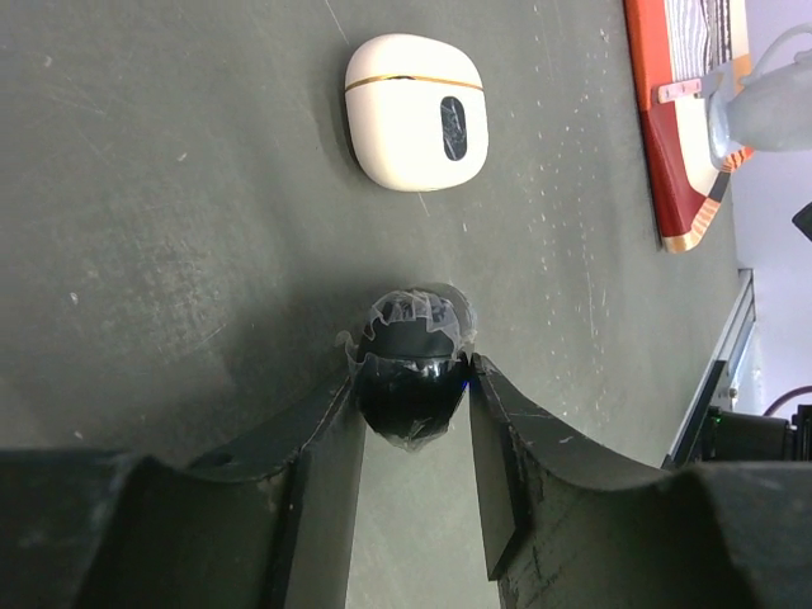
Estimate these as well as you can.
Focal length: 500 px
how far do I still have to push forward to be even with the charging case at column 415, row 98
No need to be exact.
roughly 5 centimetres
